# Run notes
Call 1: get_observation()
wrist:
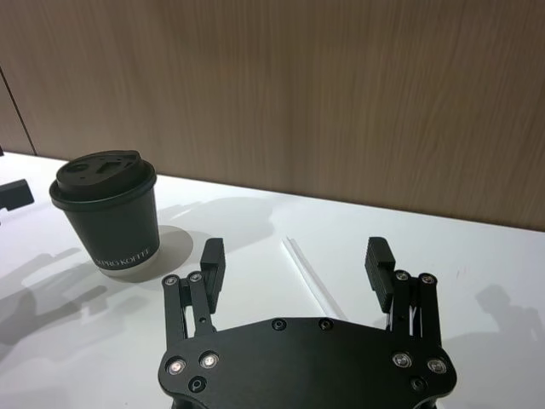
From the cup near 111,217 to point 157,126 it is 230 mm.
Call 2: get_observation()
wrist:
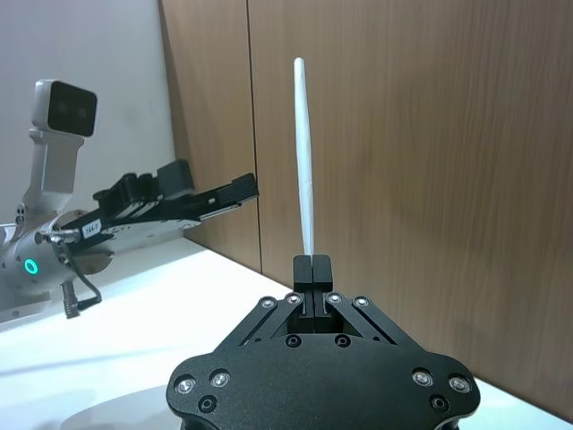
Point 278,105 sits 614 mm from the camera.
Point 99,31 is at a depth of 757 mm.
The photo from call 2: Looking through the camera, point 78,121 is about 313 mm away.
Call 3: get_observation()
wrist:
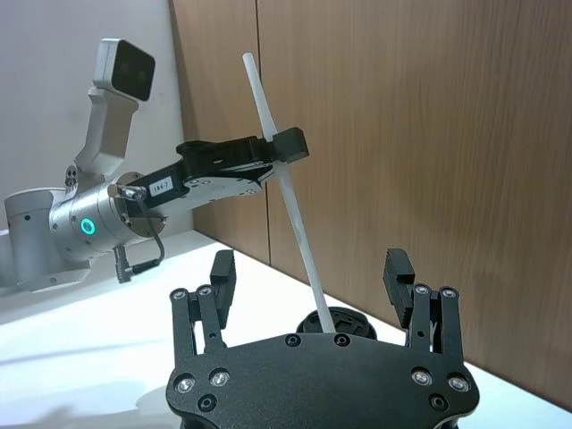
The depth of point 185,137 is 934 mm.
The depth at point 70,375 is 489 mm.
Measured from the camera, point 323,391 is 106 mm away.
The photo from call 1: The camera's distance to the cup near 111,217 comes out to 283 mm.
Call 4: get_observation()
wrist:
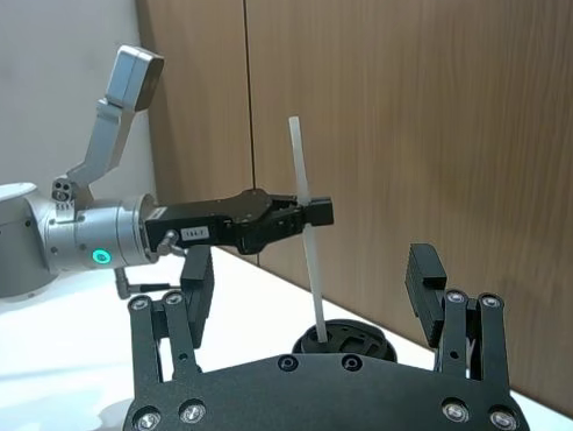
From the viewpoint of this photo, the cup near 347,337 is 408 mm away.
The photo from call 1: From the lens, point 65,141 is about 555 mm away.
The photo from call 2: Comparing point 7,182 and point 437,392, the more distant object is point 7,182.
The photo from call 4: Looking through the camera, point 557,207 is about 403 mm away.
